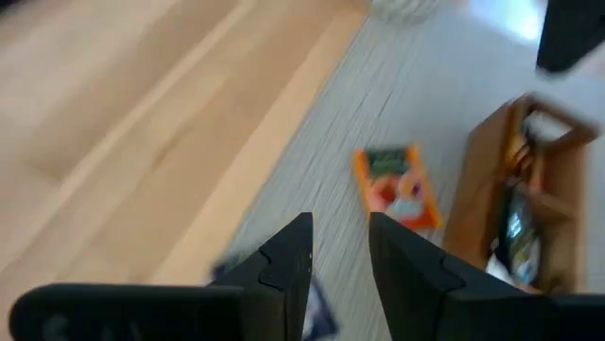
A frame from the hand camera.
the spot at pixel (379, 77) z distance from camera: 0.33 meters.
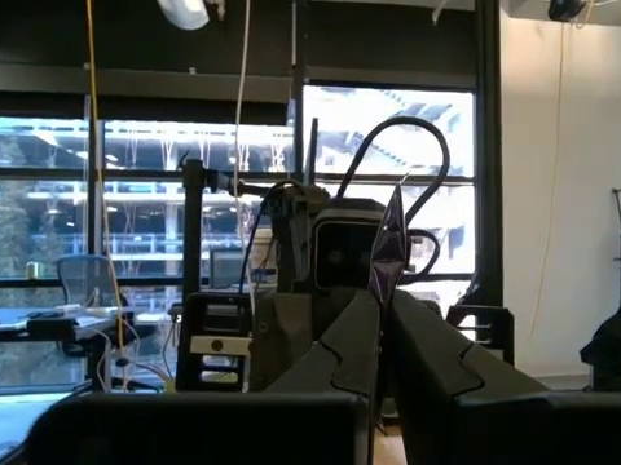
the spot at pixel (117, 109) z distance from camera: 3.38 meters.
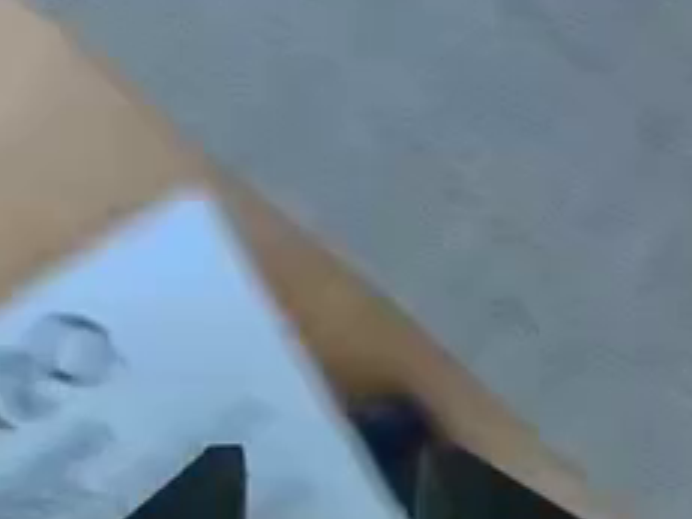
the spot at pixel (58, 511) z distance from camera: 0.14 meters.
